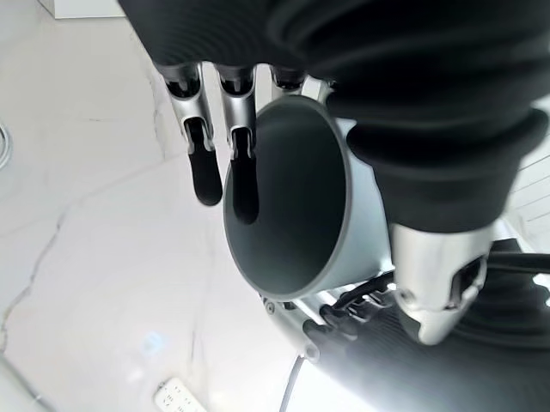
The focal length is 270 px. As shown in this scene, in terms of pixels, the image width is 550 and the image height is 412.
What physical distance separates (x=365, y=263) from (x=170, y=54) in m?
0.106

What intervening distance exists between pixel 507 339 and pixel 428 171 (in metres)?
0.102

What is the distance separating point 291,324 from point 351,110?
0.134 meters

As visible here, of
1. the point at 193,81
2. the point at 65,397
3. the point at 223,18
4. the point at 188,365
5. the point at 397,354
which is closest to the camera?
the point at 223,18

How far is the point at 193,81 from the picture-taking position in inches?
4.22

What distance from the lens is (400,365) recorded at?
13.2 cm

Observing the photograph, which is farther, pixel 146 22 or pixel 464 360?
pixel 464 360

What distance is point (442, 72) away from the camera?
0.051 metres

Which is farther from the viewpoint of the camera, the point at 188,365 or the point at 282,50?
the point at 188,365

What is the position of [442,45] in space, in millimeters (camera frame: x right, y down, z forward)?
(29, -32, 48)

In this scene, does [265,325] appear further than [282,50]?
Yes

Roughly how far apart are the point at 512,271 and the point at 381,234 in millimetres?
67

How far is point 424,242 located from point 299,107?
7.8 cm

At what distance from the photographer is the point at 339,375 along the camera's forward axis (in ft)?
0.469

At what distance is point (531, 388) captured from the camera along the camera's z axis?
0.107 metres

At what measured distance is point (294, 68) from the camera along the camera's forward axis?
6.9 cm

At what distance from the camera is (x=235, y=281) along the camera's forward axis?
0.842 metres

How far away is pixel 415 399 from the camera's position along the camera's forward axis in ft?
0.402

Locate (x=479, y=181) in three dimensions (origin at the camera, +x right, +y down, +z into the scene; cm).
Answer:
(4.6, -0.9, 6.2)

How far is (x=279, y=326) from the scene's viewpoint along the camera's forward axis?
0.165 metres

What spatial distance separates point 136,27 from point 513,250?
175 mm

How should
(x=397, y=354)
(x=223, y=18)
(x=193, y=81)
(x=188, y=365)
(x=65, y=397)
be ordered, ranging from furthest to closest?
(x=188, y=365) → (x=65, y=397) → (x=397, y=354) → (x=193, y=81) → (x=223, y=18)

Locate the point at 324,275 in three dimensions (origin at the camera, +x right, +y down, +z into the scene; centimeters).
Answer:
(1.9, 2.4, 11.8)
